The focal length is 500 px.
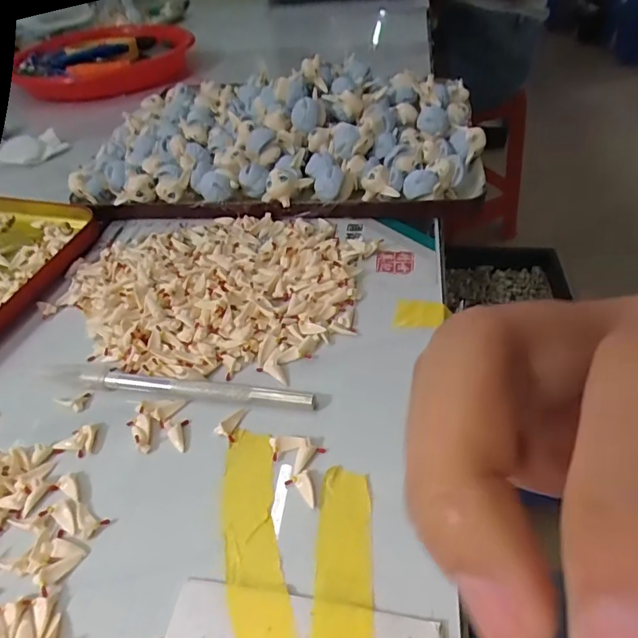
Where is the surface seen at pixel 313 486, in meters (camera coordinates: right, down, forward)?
(-0.002, 0.067, 0.202)

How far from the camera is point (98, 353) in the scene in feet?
0.874

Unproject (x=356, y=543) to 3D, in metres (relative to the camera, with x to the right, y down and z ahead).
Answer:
(0.014, 0.082, 0.185)

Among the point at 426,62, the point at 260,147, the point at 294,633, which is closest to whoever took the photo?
the point at 294,633

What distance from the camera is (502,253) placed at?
4.076ft

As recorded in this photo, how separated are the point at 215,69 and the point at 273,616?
668 mm

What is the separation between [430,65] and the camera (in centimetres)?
61.6

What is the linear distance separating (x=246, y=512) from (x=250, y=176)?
0.755 ft

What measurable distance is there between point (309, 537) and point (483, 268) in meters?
1.166

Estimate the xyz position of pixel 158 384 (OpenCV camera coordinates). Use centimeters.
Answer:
(-7.7, 3.2, 24.2)

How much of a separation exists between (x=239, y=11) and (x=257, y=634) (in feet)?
3.375

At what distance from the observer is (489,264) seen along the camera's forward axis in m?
1.256

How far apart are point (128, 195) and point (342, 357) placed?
0.202m

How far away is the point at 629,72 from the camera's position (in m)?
2.066

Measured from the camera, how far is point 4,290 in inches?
11.61

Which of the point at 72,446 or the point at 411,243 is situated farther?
the point at 411,243

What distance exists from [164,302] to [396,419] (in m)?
0.144

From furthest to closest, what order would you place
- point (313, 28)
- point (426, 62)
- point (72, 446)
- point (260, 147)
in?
point (313, 28) → point (426, 62) → point (260, 147) → point (72, 446)

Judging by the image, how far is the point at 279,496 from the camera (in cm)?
20.1

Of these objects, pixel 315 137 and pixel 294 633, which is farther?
pixel 315 137

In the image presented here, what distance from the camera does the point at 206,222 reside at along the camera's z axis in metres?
0.352

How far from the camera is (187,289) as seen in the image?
0.948 ft
